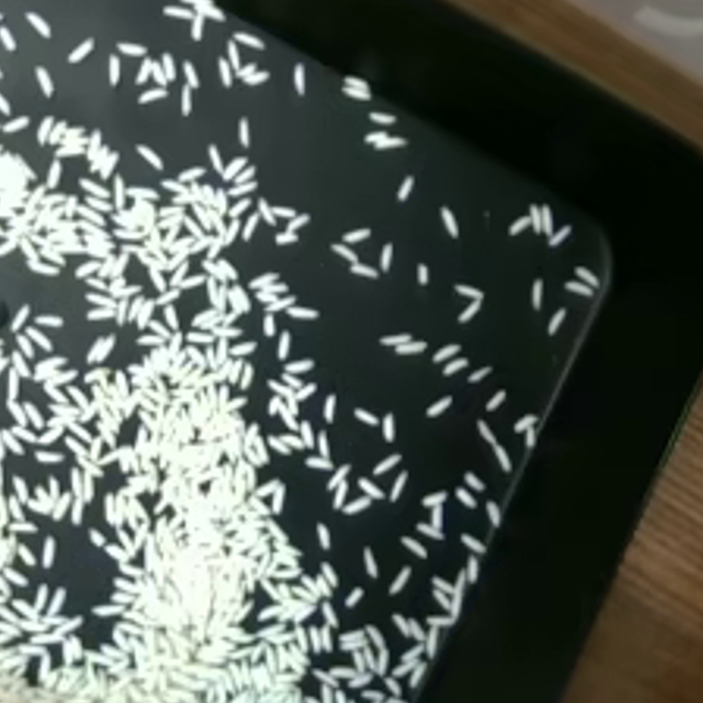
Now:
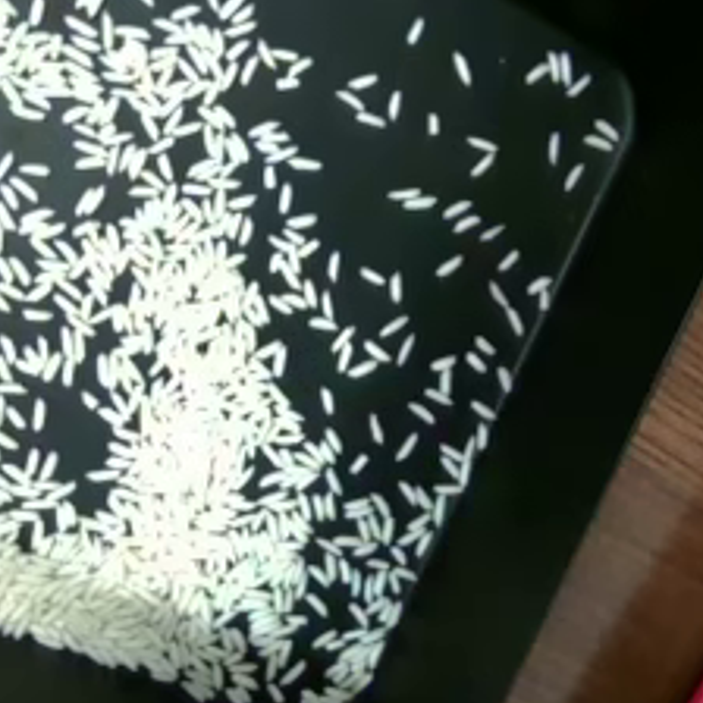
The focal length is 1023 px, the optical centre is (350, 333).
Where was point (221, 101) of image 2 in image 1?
[224, 256]
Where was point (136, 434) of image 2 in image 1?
[140, 570]
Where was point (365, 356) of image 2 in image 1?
[360, 493]
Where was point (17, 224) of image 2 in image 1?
[32, 371]
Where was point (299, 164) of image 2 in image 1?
[297, 313]
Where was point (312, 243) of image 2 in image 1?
[309, 386]
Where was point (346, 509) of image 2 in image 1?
[342, 642]
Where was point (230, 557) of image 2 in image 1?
[229, 688]
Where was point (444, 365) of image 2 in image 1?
[435, 501]
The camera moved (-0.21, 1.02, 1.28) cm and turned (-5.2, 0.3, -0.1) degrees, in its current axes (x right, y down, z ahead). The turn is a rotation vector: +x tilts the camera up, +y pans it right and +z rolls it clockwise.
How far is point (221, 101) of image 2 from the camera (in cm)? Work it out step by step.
In image 1: (224, 256)
Lens distortion: small
Without the rotation = (224, 256) rotated by (5.2, -0.3, 0.1) degrees = (217, 161)
Shift in y = 161 - 101 = 60 px
Pixels from centre = 161 - 333 = -172 px
Depth = (focal length · move down - pixels from centre · move ahead) / shift = (1023 · 1.02 - (-172) · 1.28) / 60 = (1043.46 - (-220.16)) / 60 = 1263.62 / 60 = 21.1 cm
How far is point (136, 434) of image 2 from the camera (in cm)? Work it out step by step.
In image 1: (140, 570)
Lens distortion: small
Without the rotation = (140, 570) rotated by (5.2, -0.3, 0.1) degrees = (138, 474)
Shift in y = 474 - 434 = 40 px
Pixels from centre = 474 - 333 = 141 px
Depth = (focal length · move down - pixels from centre · move ahead) / shift = (1023 · 1.02 - 141 · 1.28) / 40 = (1043.46 - 180.48) / 40 = 862.98 / 40 = 21.6 cm
